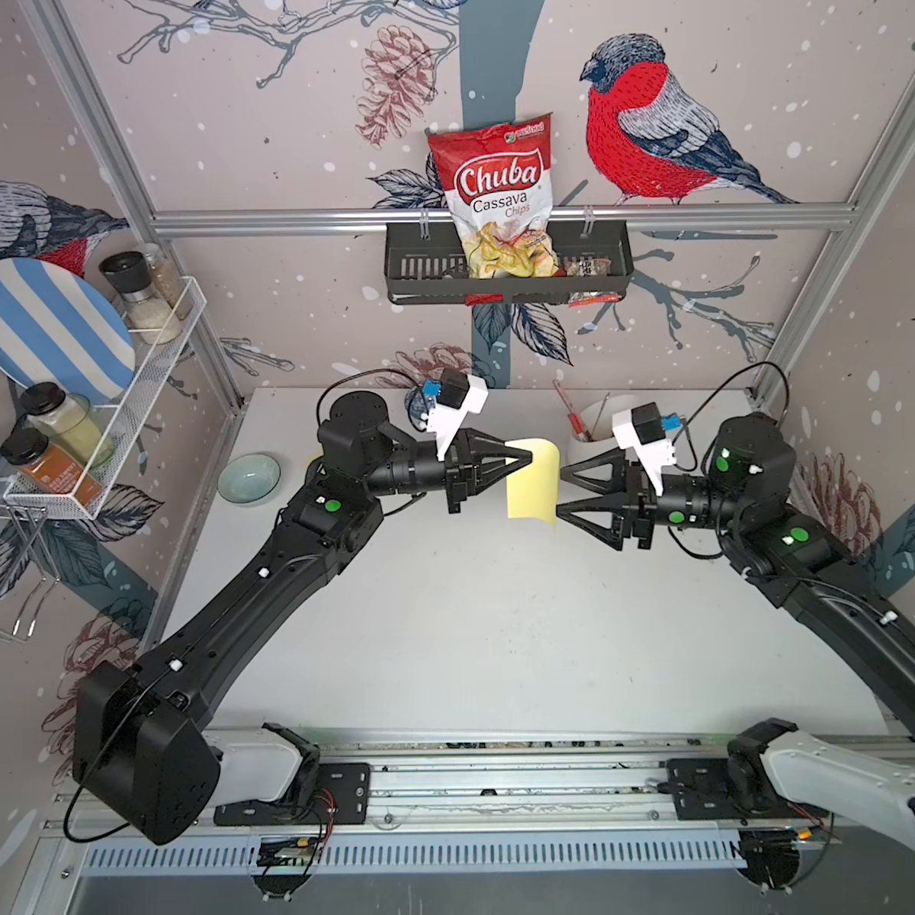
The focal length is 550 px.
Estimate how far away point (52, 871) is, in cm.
70.6
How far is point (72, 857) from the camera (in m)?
0.714
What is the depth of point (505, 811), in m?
0.737
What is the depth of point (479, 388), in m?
0.569
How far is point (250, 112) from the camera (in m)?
0.845
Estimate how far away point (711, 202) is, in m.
0.968
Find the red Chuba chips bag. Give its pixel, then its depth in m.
(495, 174), 0.809 m
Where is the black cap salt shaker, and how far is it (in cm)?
(130, 275), 79.7 cm
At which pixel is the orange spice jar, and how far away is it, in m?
(29, 451), 0.599 m
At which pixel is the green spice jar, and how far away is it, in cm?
(65, 418), 65.2 cm
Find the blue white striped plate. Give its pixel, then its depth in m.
(33, 322), 0.706 m
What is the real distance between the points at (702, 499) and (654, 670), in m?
0.415
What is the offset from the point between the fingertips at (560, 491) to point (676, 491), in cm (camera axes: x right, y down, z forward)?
11.5, -0.5, -5.1
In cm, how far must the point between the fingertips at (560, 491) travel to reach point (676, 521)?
12.8
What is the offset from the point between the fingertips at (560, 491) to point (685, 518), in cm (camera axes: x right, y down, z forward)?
12.4, 2.3, -5.0
